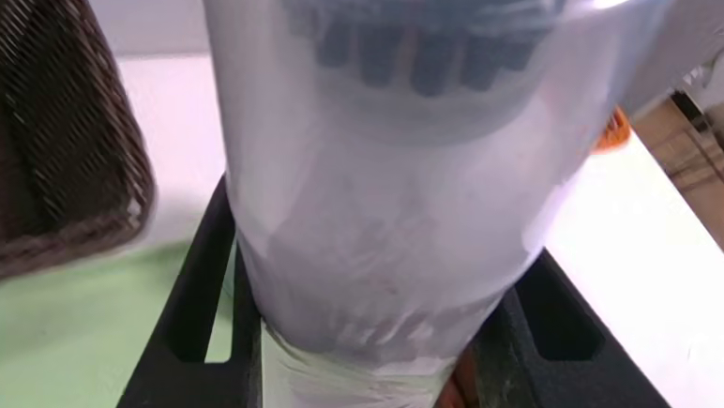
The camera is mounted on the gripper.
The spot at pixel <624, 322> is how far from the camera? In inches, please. around 23.1 inches
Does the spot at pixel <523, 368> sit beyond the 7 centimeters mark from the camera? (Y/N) Y
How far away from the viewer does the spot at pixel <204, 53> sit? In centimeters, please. around 49.5 centimeters
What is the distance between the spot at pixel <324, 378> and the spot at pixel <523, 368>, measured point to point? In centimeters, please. around 4.4 centimeters
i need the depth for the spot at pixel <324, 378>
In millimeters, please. around 131 millimeters
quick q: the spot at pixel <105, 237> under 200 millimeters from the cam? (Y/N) N
